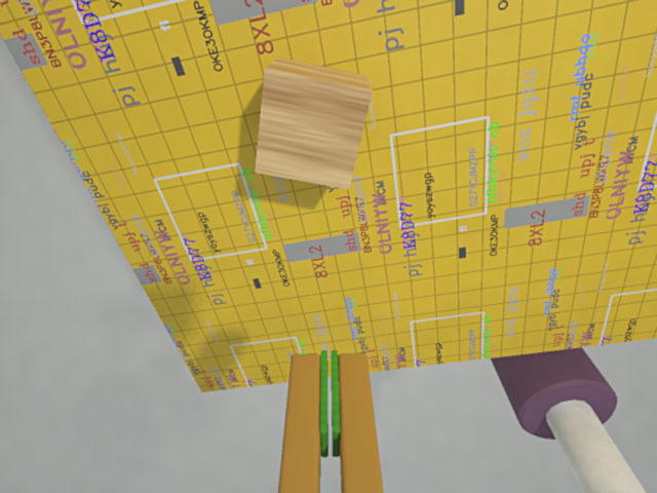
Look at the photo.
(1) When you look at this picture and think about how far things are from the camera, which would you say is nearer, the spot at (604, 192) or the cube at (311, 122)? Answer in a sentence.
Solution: Comparing the spot at (604, 192) with the cube at (311, 122), the nearer to the camera is the cube at (311, 122).
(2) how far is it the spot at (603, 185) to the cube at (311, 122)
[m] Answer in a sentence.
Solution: The vector from the spot at (603, 185) to the cube at (311, 122) has a length of 0.211 metres.
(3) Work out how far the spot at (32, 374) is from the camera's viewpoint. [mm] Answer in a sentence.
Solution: From the viewpoint of this photo, the spot at (32, 374) is 1563 millimetres away.
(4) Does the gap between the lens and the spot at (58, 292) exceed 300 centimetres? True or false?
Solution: false
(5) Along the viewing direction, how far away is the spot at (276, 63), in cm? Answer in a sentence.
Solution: In this image, the depth of the spot at (276, 63) is roughly 20.2 centimetres.
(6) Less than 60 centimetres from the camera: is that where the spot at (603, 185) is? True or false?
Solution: true
